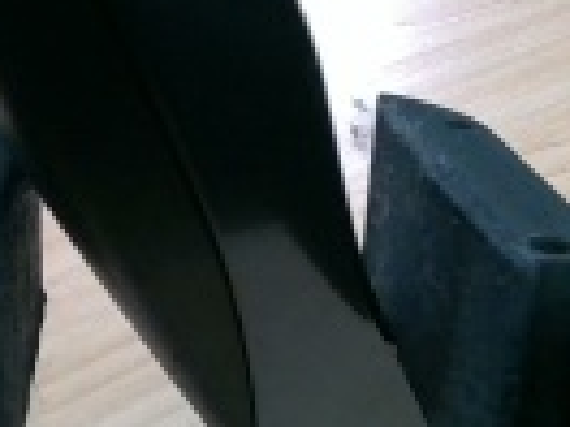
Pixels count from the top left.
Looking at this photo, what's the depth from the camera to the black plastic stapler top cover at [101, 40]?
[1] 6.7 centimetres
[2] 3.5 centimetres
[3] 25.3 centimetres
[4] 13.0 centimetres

[1] 6.7 centimetres

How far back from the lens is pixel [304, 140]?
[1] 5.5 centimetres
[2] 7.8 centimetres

[2] 7.8 centimetres

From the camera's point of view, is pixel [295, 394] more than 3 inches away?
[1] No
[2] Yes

[2] Yes

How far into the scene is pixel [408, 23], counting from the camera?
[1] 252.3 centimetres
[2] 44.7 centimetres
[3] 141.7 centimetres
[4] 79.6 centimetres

[2] 44.7 centimetres

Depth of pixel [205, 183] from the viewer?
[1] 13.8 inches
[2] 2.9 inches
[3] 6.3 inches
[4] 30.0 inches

[2] 2.9 inches

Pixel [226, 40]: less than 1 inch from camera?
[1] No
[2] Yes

[1] No

